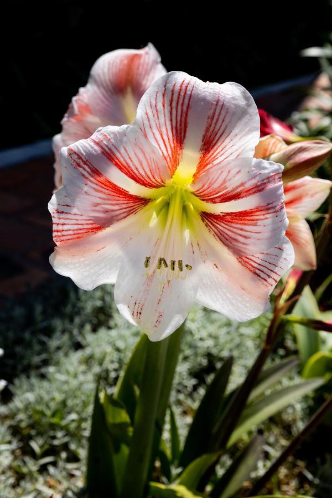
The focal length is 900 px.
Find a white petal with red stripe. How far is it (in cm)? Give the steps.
Position in the image: (198, 122)
Edges: (137, 110), (259, 133)
Span in the image = √((259 - 137)² + (133 - 110)²) = 124 px
Actual span ≈ 7.5 cm
Distance = focal length × actual span / span in the image = 900 × 7.5 / 124 = 54.4 cm
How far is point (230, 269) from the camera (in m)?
0.582
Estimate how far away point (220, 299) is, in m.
0.589
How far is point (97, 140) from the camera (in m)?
0.543
